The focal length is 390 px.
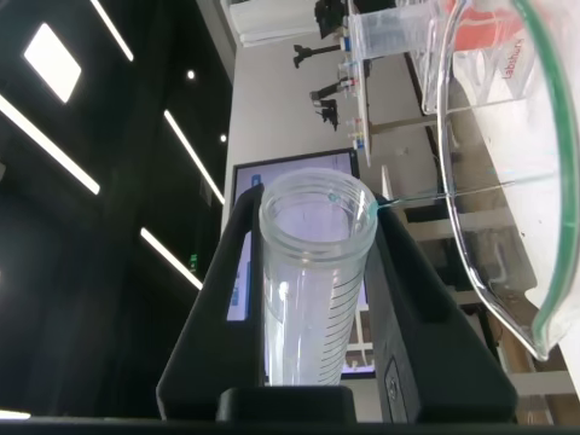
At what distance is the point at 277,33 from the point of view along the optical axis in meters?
5.00

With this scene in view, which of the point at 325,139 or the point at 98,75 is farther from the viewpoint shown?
the point at 98,75

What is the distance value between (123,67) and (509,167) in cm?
558.9

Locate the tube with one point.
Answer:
(307, 290)

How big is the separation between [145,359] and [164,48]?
14.691 ft

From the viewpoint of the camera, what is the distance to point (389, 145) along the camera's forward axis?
12.997 ft

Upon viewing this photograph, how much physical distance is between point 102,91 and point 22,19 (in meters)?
1.07

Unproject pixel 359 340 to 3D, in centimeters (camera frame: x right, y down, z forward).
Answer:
(31.2, 55.4, 177.6)

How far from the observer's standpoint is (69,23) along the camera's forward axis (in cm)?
427.5

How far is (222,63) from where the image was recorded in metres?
6.43

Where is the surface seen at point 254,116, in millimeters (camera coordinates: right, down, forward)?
(-405, -1140, 4404)

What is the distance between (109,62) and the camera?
4.80 metres

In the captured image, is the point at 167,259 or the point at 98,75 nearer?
the point at 98,75

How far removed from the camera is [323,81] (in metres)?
4.38

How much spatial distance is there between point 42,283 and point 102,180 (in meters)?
1.37

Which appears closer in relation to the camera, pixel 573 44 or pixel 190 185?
pixel 573 44

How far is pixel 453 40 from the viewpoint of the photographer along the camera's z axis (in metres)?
0.26

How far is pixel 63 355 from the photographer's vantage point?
3856 mm
